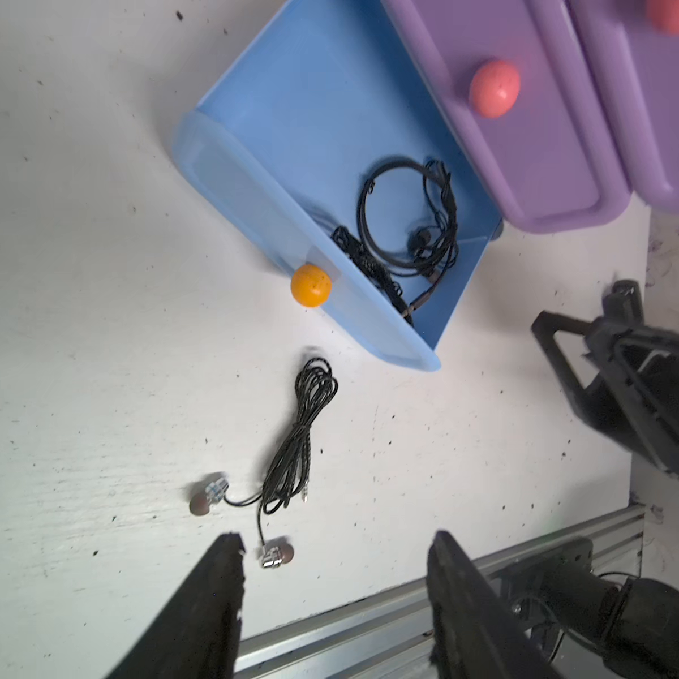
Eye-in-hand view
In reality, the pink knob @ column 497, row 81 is 0.02 meters wide.
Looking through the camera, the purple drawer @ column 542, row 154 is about 0.21 meters away.
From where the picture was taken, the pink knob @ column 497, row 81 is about 0.18 meters away.
